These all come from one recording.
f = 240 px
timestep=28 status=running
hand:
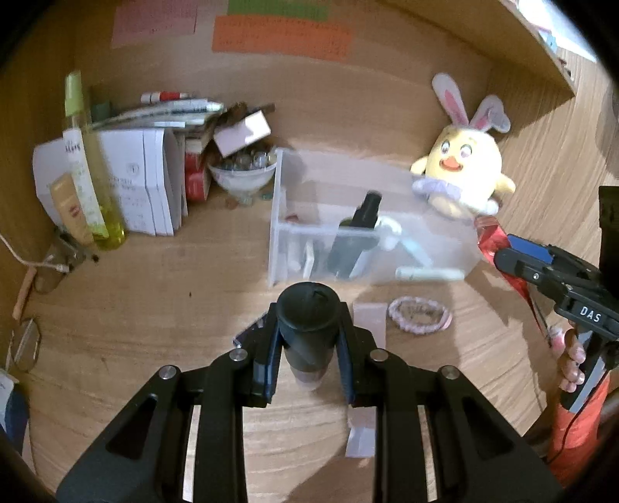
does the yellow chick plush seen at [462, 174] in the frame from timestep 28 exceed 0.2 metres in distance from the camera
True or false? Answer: True.
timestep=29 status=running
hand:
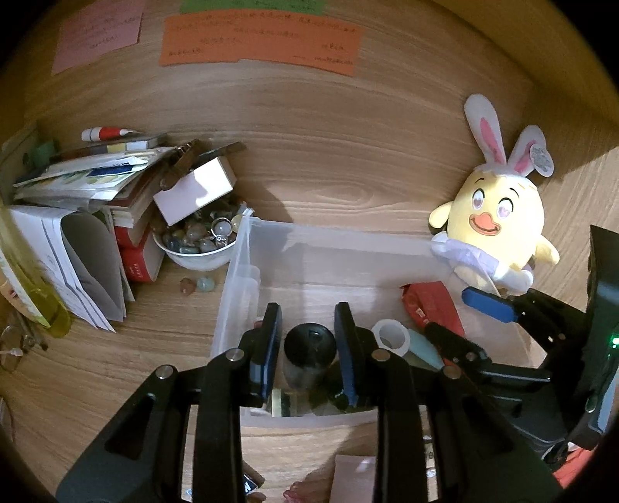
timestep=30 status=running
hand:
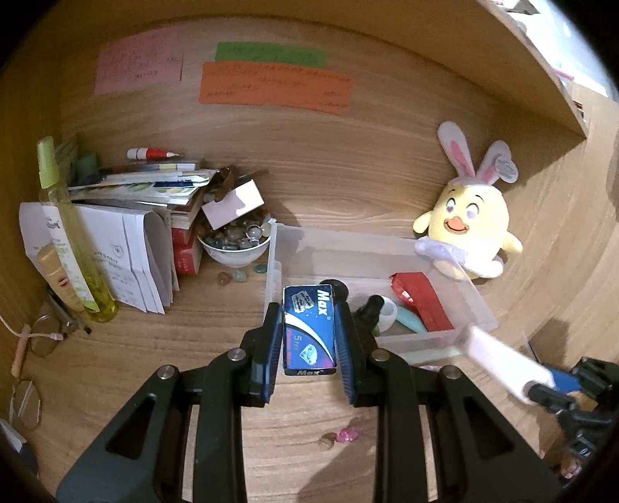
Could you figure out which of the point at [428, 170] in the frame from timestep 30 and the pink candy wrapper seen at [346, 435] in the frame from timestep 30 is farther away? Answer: The point at [428, 170] in the frame from timestep 30.
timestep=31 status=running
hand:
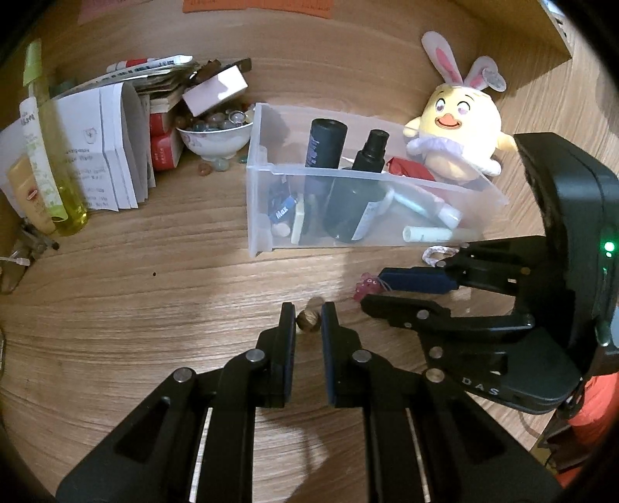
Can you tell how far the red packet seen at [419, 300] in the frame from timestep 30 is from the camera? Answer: Approx. 0.286 metres.
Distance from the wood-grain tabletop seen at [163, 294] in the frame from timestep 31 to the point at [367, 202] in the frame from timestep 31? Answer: Approx. 0.159 metres.
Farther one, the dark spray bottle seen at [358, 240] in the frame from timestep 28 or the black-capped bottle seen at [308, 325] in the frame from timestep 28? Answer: The dark spray bottle.
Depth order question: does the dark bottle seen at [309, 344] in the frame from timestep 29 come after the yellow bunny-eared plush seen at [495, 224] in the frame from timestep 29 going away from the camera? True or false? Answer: False.
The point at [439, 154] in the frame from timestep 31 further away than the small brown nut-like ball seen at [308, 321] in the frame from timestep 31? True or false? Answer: True.
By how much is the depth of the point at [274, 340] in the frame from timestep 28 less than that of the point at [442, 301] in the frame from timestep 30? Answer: 0.221 metres.
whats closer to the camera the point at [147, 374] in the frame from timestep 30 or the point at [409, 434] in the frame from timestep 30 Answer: The point at [409, 434] in the frame from timestep 30.
